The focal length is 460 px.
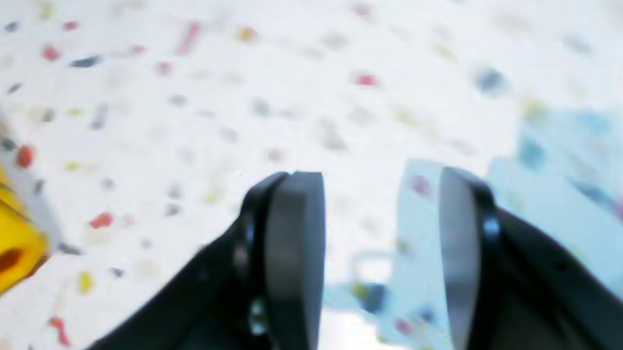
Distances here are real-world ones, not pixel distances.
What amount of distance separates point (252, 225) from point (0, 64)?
0.282 meters

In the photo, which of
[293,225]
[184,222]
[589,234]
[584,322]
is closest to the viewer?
[584,322]

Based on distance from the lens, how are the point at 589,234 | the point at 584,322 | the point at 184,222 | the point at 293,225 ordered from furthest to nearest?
the point at 184,222
the point at 589,234
the point at 293,225
the point at 584,322

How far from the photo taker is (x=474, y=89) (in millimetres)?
205

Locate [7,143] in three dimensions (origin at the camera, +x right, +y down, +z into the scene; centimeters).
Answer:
(-17.1, -1.7, 29.1)

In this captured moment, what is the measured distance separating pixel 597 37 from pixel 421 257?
0.413ft

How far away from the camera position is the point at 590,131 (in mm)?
185

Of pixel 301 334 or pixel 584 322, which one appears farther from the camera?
pixel 301 334

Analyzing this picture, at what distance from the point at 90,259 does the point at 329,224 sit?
133mm

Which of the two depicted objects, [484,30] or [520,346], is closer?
[520,346]

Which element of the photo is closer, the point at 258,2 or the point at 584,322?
the point at 584,322

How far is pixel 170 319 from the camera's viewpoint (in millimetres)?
73

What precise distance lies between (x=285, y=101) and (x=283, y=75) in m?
0.014

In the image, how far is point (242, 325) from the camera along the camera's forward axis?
88 millimetres

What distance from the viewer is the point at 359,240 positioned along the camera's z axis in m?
0.208

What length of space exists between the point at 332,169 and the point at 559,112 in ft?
0.345

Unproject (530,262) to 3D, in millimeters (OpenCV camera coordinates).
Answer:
(38, 15, 74)

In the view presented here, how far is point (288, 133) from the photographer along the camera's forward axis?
231mm

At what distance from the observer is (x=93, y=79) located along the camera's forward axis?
10.92 inches

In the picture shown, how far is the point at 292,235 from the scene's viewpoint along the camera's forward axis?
0.086 metres

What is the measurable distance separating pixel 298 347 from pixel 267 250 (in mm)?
22

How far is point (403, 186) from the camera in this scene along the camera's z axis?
0.677 ft

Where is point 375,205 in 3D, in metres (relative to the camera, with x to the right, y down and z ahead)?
(0.030, 0.014, 0.209)
